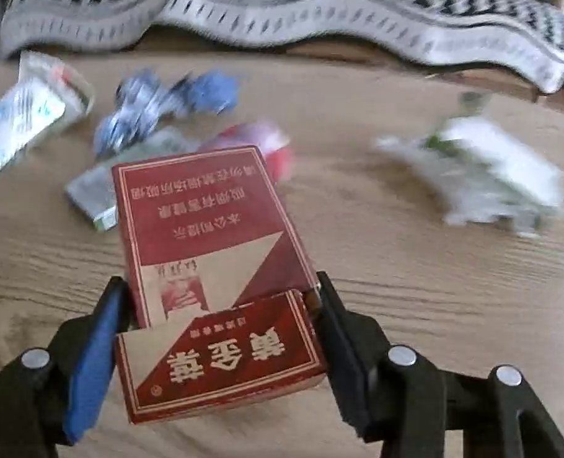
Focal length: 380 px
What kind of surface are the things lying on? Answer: They are lying on a light brown surface with a wood grain.
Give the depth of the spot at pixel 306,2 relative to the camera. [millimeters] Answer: 763 mm
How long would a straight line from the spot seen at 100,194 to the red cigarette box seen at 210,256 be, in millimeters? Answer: 168 mm
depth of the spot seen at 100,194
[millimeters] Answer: 239 mm
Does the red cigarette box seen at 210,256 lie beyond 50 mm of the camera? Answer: Yes
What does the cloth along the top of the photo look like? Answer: Black and white patterned, with a wavy edge
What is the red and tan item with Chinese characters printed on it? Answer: A cigarette box
